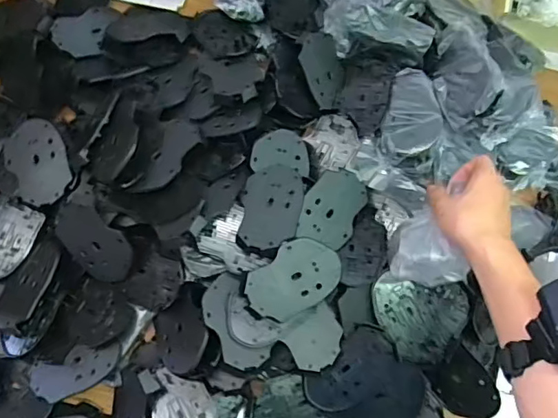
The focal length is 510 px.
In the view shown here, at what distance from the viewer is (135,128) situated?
0.59 m

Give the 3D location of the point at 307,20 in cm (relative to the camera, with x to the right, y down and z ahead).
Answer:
(3.9, -26.2, 71.1)

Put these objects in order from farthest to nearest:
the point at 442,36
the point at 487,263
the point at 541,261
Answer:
1. the point at 442,36
2. the point at 541,261
3. the point at 487,263

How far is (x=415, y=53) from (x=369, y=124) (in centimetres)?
10.5

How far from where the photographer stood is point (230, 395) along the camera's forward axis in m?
0.59

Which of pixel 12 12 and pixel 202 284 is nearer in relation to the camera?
pixel 202 284

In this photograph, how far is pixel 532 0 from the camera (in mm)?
748

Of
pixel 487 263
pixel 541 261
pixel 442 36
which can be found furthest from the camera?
pixel 442 36

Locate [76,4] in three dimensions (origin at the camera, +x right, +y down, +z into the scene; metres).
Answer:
(-0.295, -0.299, 0.744)

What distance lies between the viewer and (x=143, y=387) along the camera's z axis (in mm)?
571

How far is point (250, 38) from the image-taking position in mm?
692

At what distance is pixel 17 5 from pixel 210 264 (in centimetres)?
47.8

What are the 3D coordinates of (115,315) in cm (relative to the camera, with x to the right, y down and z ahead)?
(-19.9, 12.9, 62.0)

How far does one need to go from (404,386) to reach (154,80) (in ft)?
1.64

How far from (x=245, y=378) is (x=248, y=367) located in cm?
2.8

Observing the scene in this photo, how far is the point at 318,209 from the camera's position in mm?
616

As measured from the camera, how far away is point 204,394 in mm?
593

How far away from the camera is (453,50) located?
68.2 cm

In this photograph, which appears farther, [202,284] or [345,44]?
[345,44]

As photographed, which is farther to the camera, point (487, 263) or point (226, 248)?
point (226, 248)

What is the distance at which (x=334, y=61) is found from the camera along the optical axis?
705mm

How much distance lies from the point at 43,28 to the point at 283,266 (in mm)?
482

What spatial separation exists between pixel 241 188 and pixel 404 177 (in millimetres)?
203
